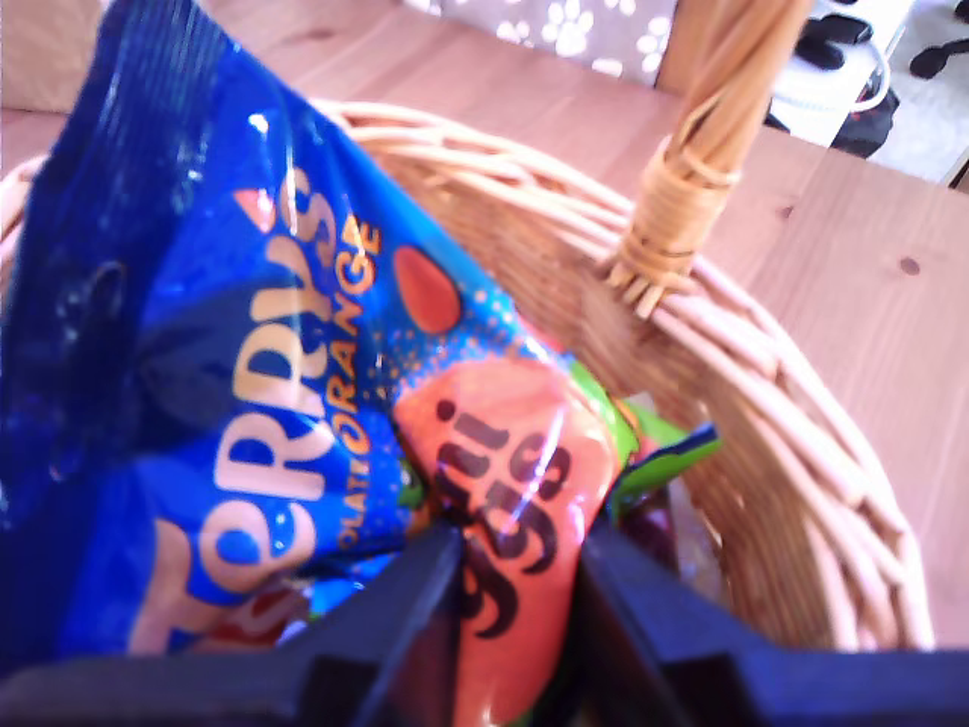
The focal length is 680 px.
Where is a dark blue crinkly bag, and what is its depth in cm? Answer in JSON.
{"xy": [200, 447], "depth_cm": 10.4}
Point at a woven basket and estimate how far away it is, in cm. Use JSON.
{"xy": [795, 500], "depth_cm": 11.9}
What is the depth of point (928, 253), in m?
0.325
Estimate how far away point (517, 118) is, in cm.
39.0
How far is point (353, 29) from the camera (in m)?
0.451
